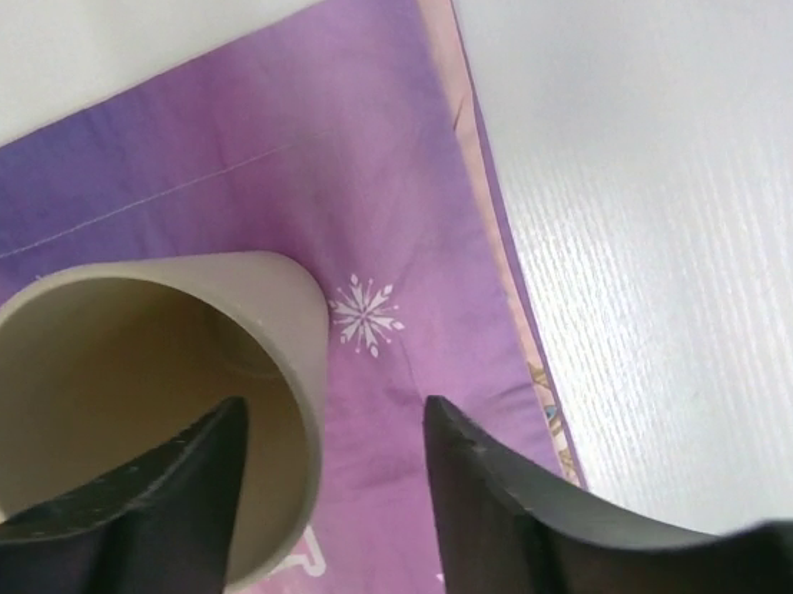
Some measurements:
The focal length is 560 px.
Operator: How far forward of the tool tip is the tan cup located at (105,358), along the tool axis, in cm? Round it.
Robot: 3
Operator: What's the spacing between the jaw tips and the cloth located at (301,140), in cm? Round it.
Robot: 13
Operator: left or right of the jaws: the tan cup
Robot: left
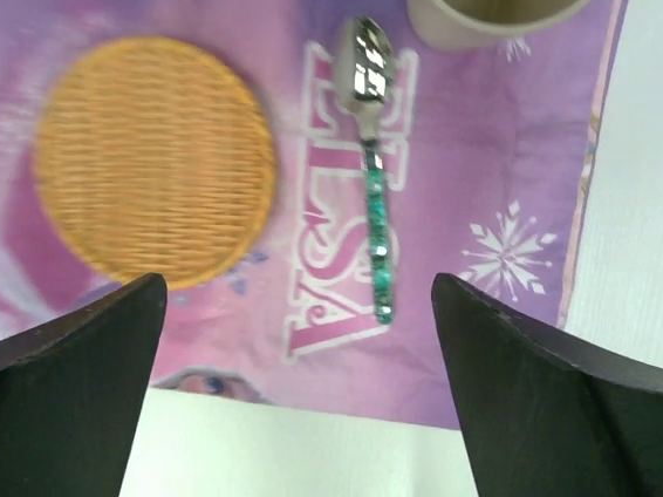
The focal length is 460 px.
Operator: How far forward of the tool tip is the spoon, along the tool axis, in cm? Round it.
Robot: 18
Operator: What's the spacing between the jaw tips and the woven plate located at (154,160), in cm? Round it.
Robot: 23
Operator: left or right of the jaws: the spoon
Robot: right
